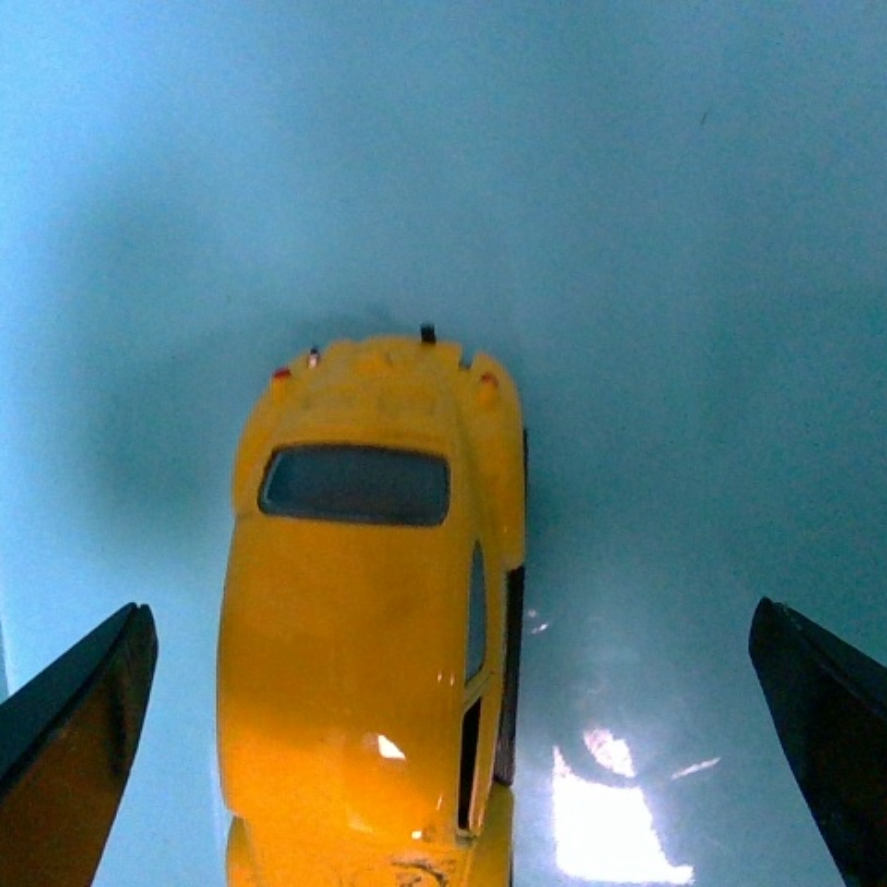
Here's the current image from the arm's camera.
Current distance from fingertips to the toy located at (372,612)? (in mm) A rough figure will do. 13
